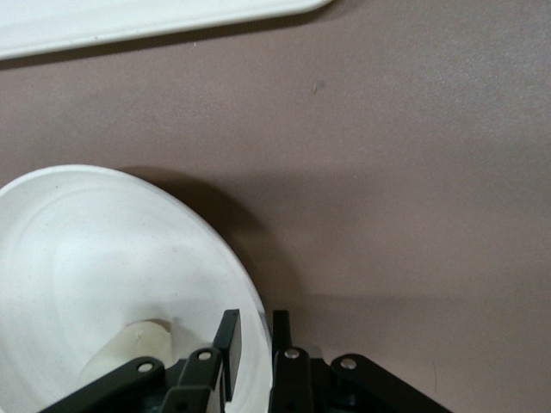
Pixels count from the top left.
- the bun near x=130, y=345 range from camera (millimeters): 180
- front-most of the spot at pixel x=439, y=65, the spot at pixel x=308, y=269: spot at pixel x=439, y=65
- the spot at pixel x=86, y=104 depth value (millimeters): 183
- the spot at pixel x=439, y=65 ↔ the bun near x=130, y=345 distance (millimeters): 206
- distance camera to the spot at pixel x=320, y=305 (millimeters): 176
- depth reading for the spot at pixel x=71, y=42 (millimeters): 166
- camera range to the spot at pixel x=530, y=362 (millimeters): 158
- sensor-to-spot at pixel x=209, y=241 distance (millimeters): 173
